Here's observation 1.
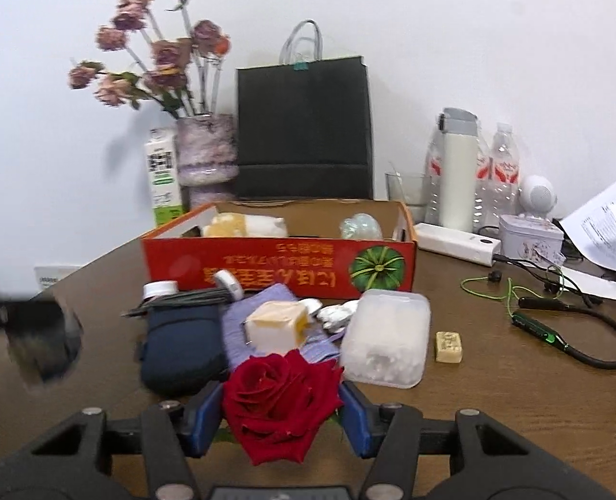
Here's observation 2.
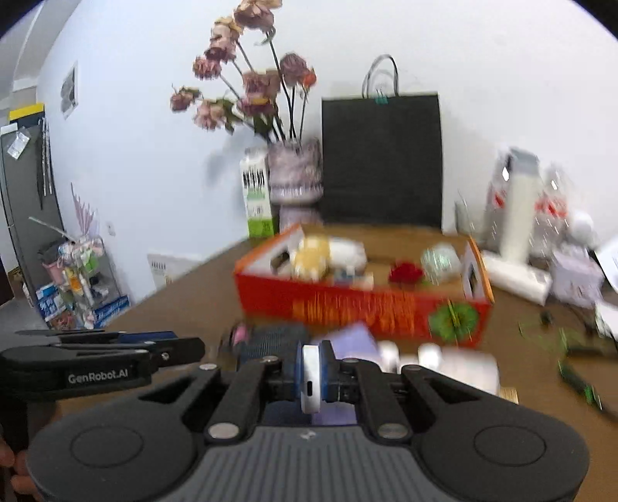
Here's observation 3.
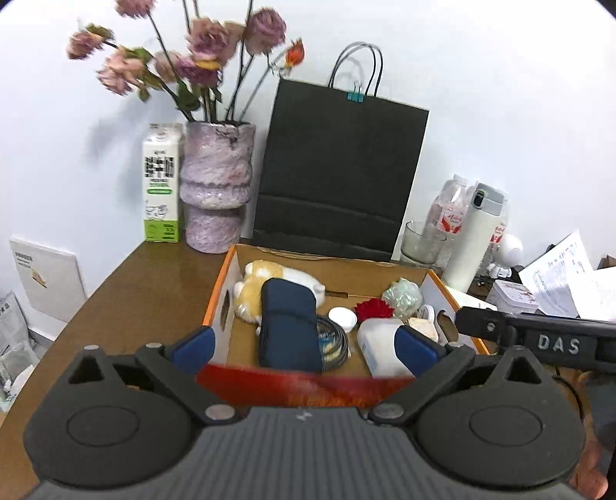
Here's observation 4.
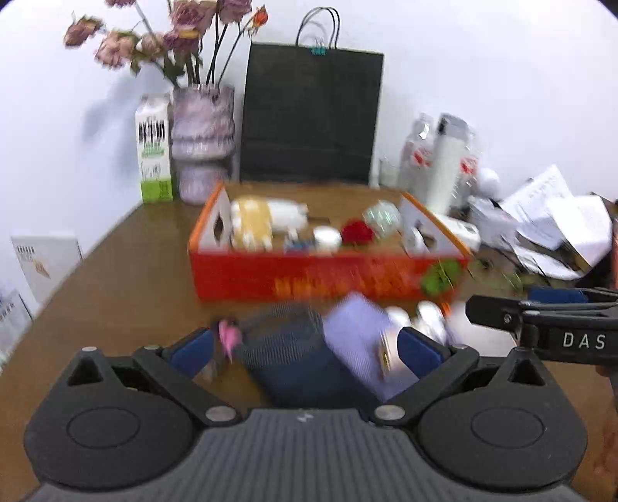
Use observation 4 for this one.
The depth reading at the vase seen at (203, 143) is 49 cm.
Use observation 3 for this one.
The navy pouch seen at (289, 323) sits 31 cm from the camera.
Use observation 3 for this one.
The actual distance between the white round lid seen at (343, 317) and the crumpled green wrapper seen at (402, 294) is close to 10 cm.
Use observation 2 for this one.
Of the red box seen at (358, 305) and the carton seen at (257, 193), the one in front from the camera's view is the red box.
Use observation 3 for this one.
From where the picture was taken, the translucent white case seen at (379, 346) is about 33 cm away.
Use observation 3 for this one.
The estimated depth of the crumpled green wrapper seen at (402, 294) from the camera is 42 cm.
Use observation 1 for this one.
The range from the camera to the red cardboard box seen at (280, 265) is 39 cm.
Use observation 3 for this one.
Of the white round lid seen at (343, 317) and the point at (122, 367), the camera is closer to the point at (122, 367).
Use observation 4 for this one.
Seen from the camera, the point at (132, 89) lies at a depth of 51 cm.
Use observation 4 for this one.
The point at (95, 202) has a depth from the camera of 65 cm.
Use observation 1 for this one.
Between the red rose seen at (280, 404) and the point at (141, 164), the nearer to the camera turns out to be the red rose seen at (280, 404).
